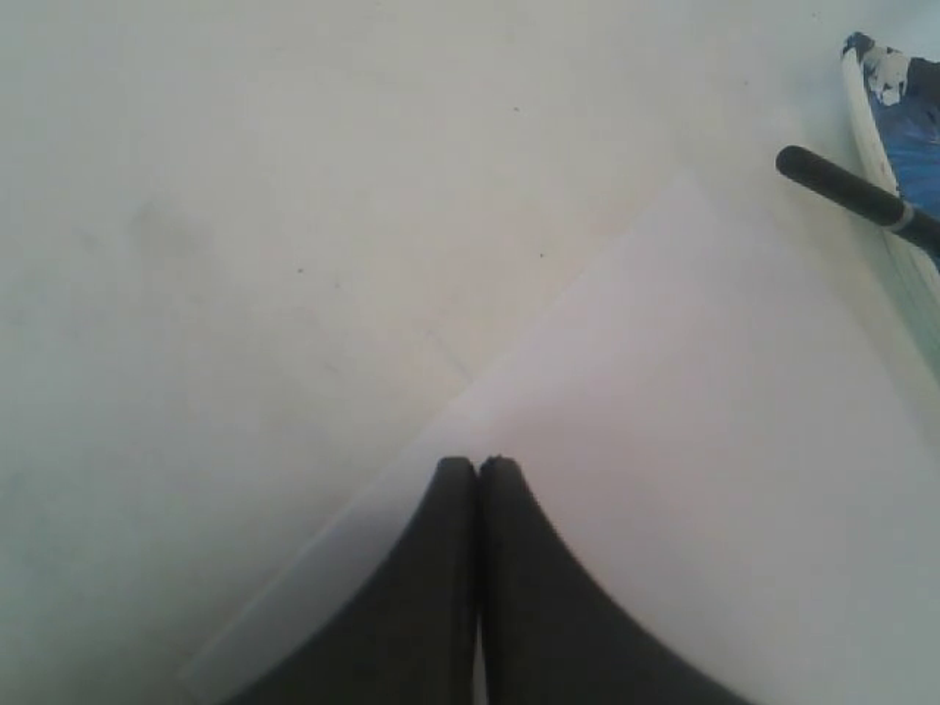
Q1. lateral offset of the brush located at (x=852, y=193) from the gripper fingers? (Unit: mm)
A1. 116 right

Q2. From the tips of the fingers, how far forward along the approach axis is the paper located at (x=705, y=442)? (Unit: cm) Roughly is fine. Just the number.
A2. 4

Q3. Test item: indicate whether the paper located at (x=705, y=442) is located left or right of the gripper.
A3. right

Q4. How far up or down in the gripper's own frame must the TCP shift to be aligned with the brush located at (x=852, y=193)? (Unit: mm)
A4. 29 up

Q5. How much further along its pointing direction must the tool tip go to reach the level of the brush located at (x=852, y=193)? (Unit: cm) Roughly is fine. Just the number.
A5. 12

